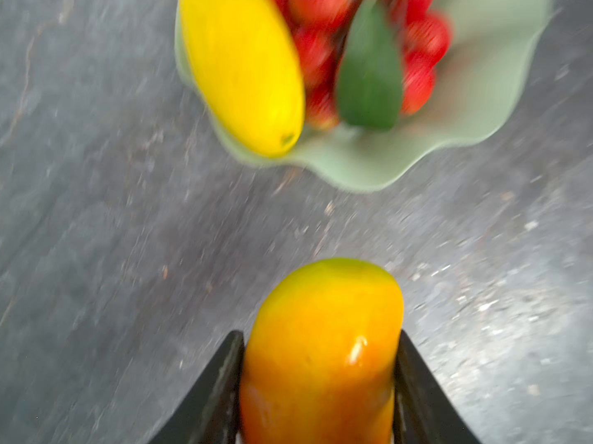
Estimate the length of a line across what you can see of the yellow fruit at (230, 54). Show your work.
Physical span ~ 5.6 cm
Endpoints: (190, 67), (291, 37)
Apparent span = sqrt((291 - 190)**2 + (67 - 37)**2) = 105 px
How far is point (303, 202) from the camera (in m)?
0.219
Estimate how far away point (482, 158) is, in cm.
21.0
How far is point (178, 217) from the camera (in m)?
0.228
